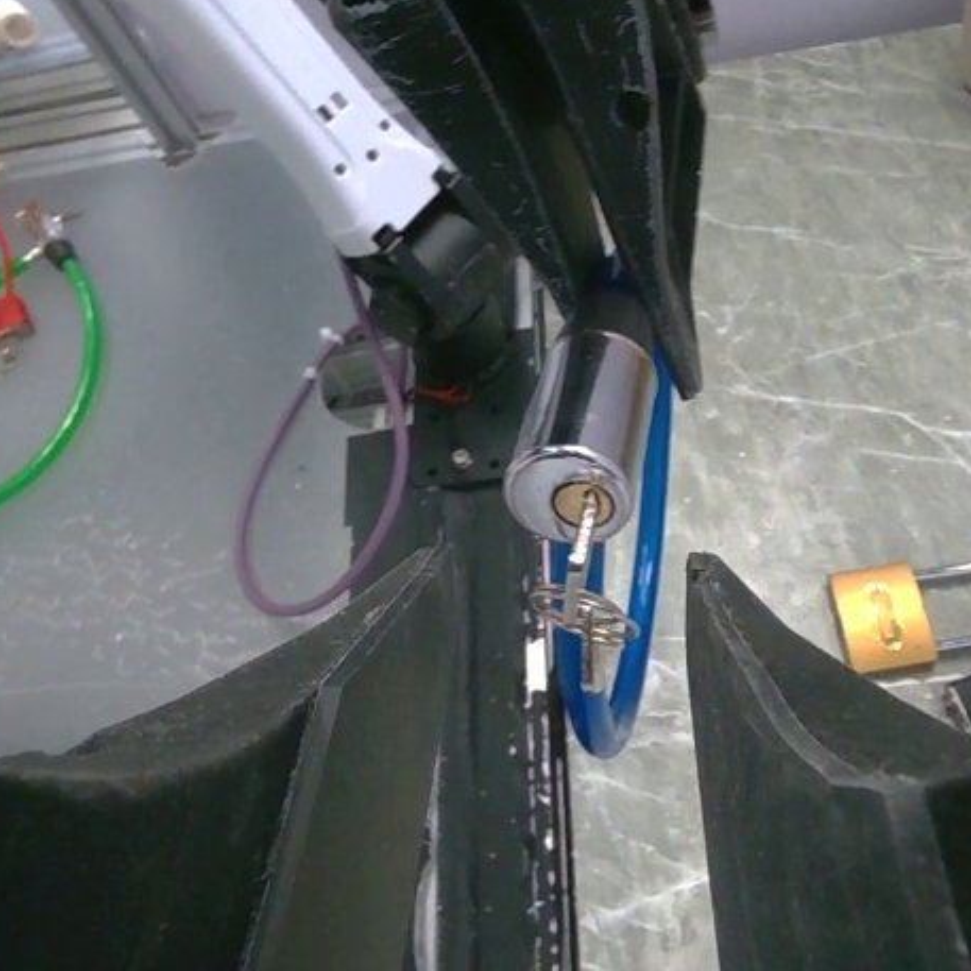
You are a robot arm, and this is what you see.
(1) If paint floods the photo upward from the bottom, does the padlock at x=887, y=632 stay clear of it longer than the chrome cylinder at x=581, y=445?
Solution: no
(2) Would a person facing the camera see the chrome cylinder at x=581, y=445 to the right of the padlock?
Solution: yes
(3) In the camera image, is it false that the chrome cylinder at x=581, y=445 isn't on the padlock's left?
Solution: yes
(4) In 'the chrome cylinder at x=581, y=445 is ___ the camera than the padlock', which phrase, farther from or closer to, would make the sentence wrong?
Solution: farther from
